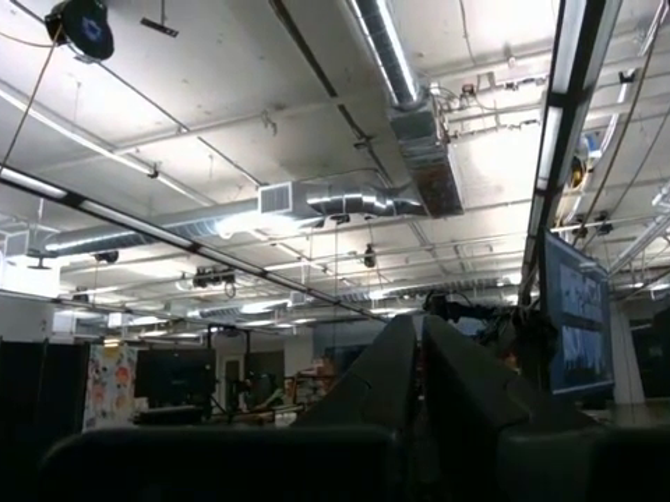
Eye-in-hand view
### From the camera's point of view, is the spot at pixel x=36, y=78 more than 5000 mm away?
No

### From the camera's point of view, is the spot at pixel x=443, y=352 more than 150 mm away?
No

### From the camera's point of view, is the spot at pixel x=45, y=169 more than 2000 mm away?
Yes

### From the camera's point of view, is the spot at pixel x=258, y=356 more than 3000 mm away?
Yes

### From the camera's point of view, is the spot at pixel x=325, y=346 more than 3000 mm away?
Yes

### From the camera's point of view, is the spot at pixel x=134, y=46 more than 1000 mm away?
Yes

